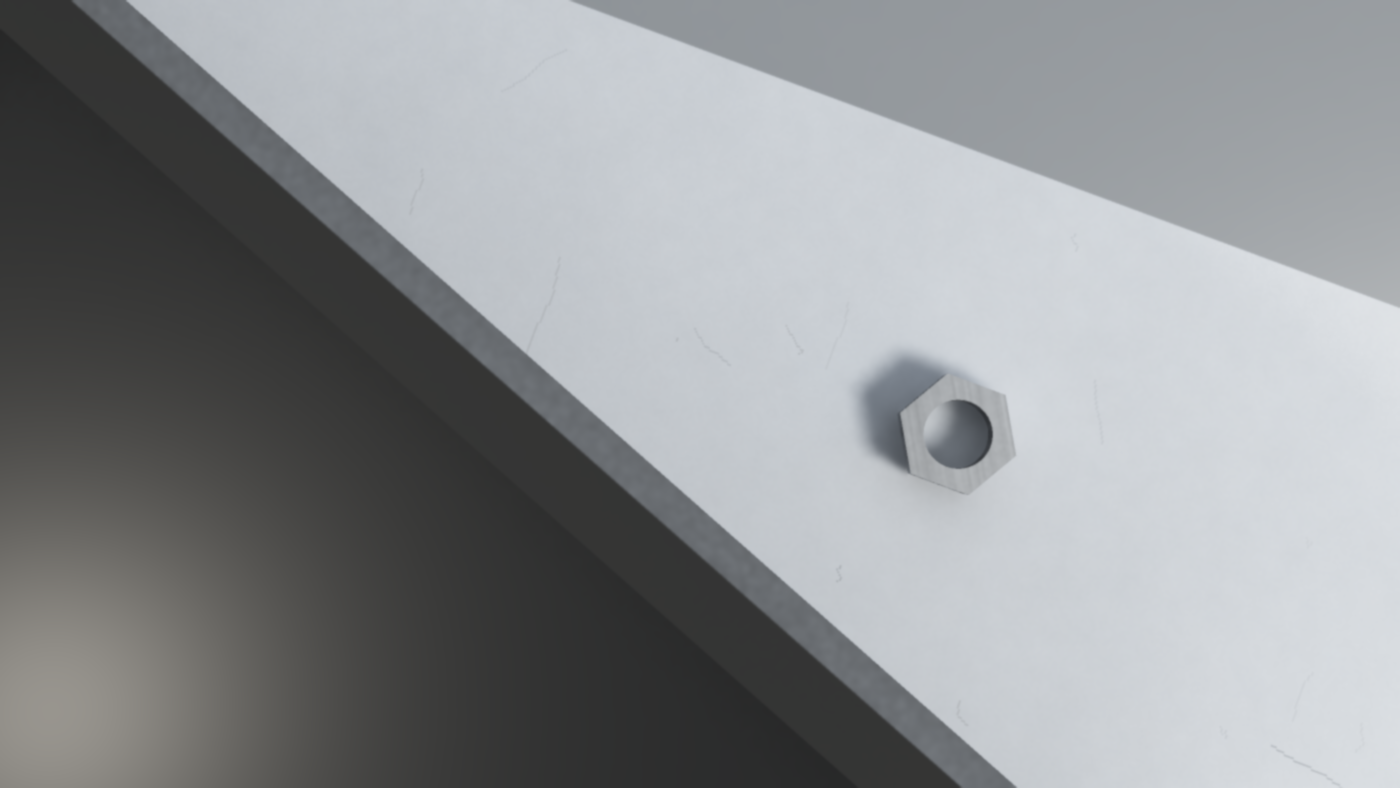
In the actual world, the nut seen at (994, 421) is how far from the point at (415, 773)? approx 4.0 inches
depth from camera for the nut seen at (994, 421) Looks like 17.6 inches.
Depth ordering question: the point at (615, 481) in front of the point at (1058, 480) relative to the camera? Write 1 for yes and 0 for no. 1
Report the depth value at the point at (415, 773). Looks like 17.8 inches.
Depth to the point at (638, 432), please. 17.9 inches or so.
Distance of the point at (484, 171) from the lens? Around 18.0 inches.
Depth of the point at (327, 190) from the viewer? Around 15.6 inches.
